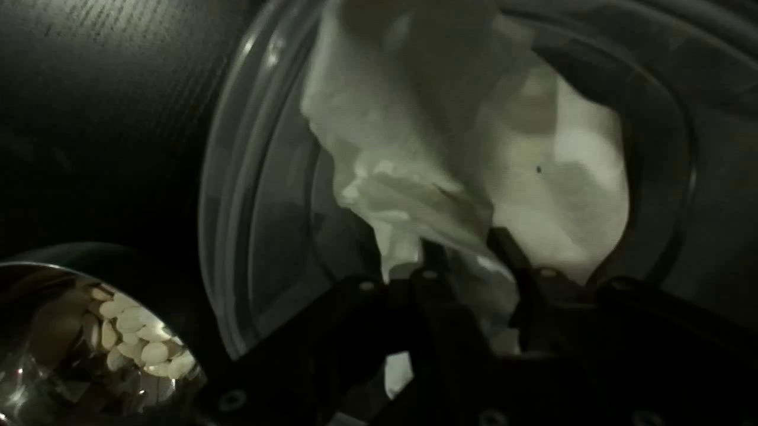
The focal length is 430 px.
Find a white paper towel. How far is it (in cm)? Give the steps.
Position in the image: (384, 112)
Opposite edges: (372, 227), (538, 57)
Size in the image = sqrt((538 - 372)^2 + (227 - 57)^2) = 238 px
Physical size: about 8.7 cm
Depth = focal length * physical size / size in the image = 430 * 8.7 / 238 = 15.7 cm
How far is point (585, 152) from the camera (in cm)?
15.7
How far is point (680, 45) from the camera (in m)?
0.163
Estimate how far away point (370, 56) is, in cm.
13.9
